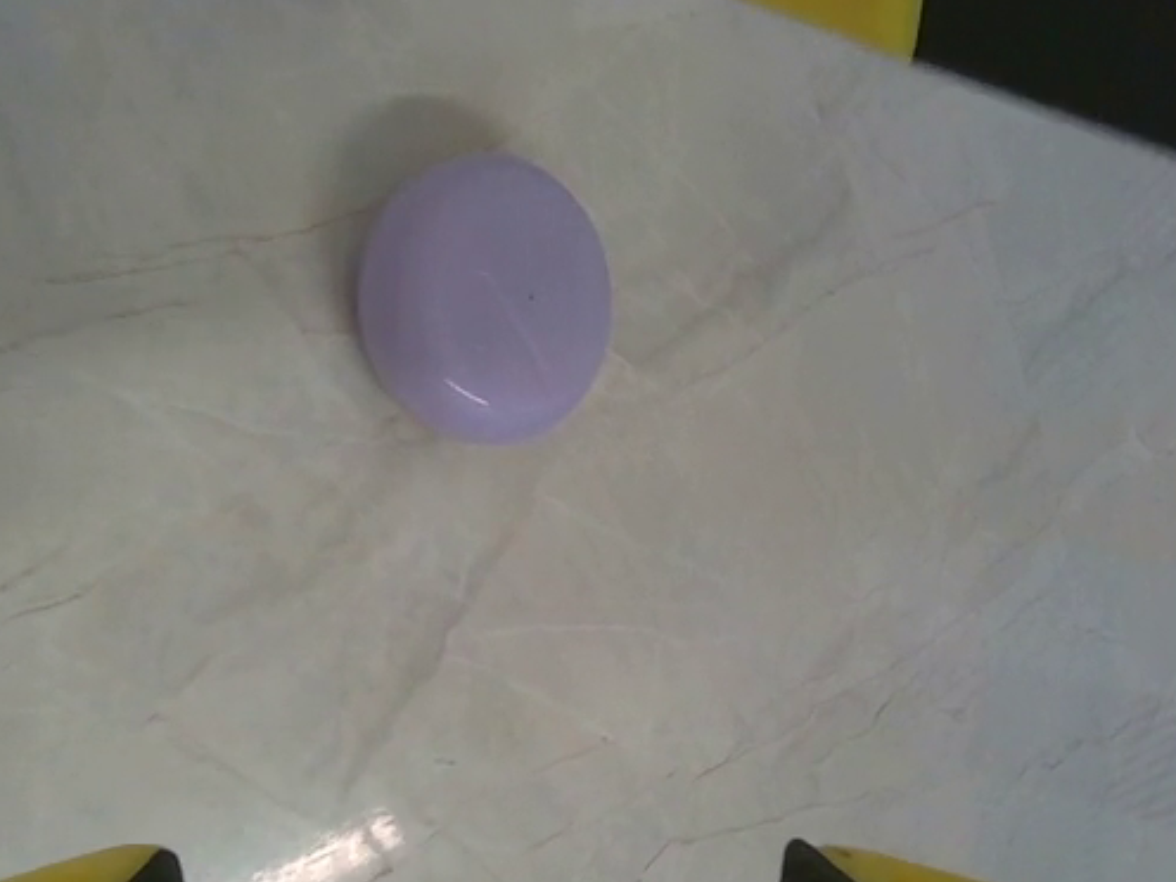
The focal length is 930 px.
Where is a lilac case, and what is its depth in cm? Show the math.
Pixel: (484, 295)
Edge pixels: (483, 152), (483, 442)
Size in the image = 442 - 152 = 290 px
True size ≈ 4.8 cm
Distance = focal length · true size / size in the image = 930 · 4.8 / 290 = 15.4 cm
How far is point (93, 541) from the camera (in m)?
0.140
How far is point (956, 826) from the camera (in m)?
0.323
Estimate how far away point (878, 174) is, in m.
0.250
